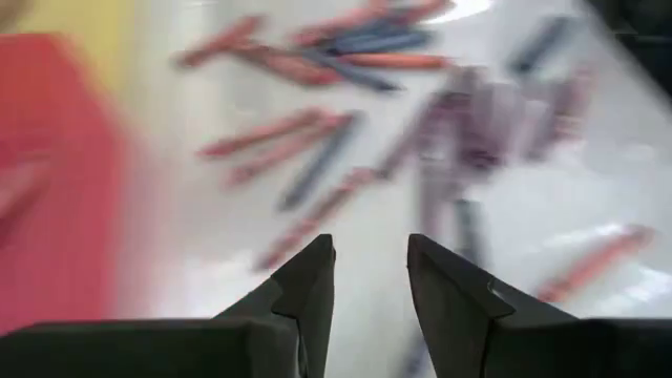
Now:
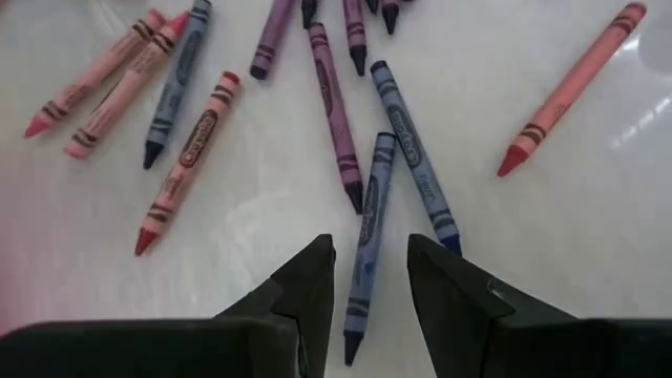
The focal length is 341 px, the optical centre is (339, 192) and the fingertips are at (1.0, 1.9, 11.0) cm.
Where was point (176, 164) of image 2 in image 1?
[304, 216]
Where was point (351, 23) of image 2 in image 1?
[452, 168]
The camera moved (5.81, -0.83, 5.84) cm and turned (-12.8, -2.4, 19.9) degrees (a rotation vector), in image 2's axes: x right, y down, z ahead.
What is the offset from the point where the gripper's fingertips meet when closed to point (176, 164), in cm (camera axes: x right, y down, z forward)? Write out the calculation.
Same point in image 1: (304, 216)
Lens distortion: small
Corrected for the turn = (304, 216) rotated by (12.8, 2.4, -19.9) degrees = (315, 149)
Shift in x = 315 − 176 = 139 px
Pixels from centre = 315 − 339 = -24 px
Depth = (focal length × move right − pixels from centre × move ahead) / shift = (341 × 5.81 − (-24) × 5.84) / 139 = (1981.21 − (-140.16)) / 139 = 2121.37 / 139 = 15.3 cm
Right of the camera = (x − centre x) × depth / focal length = (176 − 339) × 15.3 / 341 = -7.3 cm
Down from the camera = (y − centre y) × depth / focal length = (164 − 192) × 15.3 / 341 = -1.3 cm
From the fingertips = (right, down, depth) − fingertips = (-7.3, -1.3, 15.3) − (1.0, 1.9, 11.0) = (-8.3, -3.2, 4.3) cm
Would closing now pinch that exact spot? no
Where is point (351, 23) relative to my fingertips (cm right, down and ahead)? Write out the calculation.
Same point in image 1: (452, 168)
Lens distortion: small
Corrected for the turn = (452, 168) rotated by (12.8, 2.4, -19.9) degrees = (445, 46)
Shift in x = 445 − 351 = 94 px
Pixels from centre = 445 − 339 = 106 px
Depth = (focal length × move right − pixels from centre × move ahead) / shift = (341 × 5.81 − 106 × 5.84) / 94 = (1981.21 − 619.04) / 94 = 1362.17 / 94 = 14.5 cm
Right of the camera = (x − centre x) × depth / focal length = (351 − 339) × 14.5 / 341 = 0.5 cm
Down from the camera = (y − centre y) × depth / focal length = (23 − 192) × 14.5 / 341 = -7.2 cm
From the fingertips = (right, down, depth) − fingertips = (0.5, -7.2, 14.5) − (1.0, 1.9, 11.0) = (-0.5, -9.1, 3.5) cm
Would closing now pinch that exact spot? no
